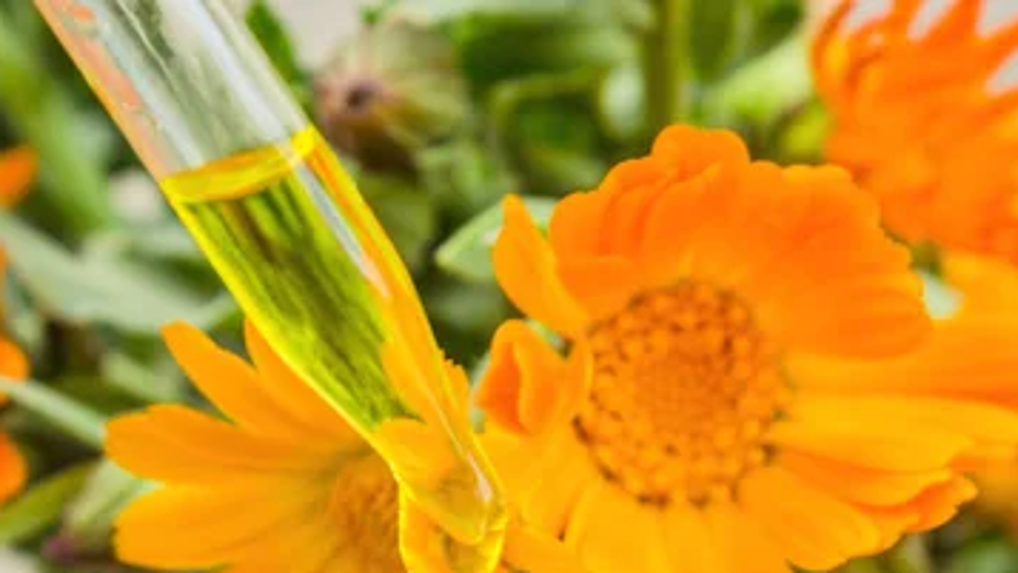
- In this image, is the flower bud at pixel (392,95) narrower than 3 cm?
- yes
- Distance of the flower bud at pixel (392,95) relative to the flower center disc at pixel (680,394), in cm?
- 5.0 cm
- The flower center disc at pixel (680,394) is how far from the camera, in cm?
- 27.7 cm
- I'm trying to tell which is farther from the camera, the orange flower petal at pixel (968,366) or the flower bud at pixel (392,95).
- the flower bud
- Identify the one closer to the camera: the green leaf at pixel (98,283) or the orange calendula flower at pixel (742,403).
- the orange calendula flower
